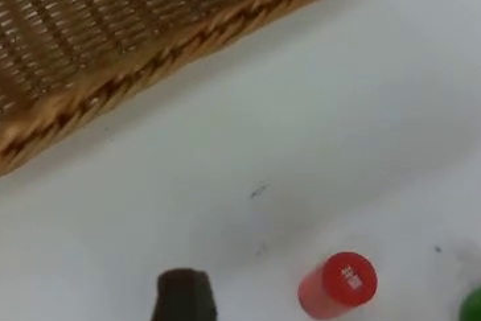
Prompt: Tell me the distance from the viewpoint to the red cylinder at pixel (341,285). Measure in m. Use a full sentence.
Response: In this image, the depth of the red cylinder at pixel (341,285) is roughly 0.427 m.

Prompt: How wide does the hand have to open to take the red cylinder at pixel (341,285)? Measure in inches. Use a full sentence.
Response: The breadth of the red cylinder at pixel (341,285) is about 1.0 in.

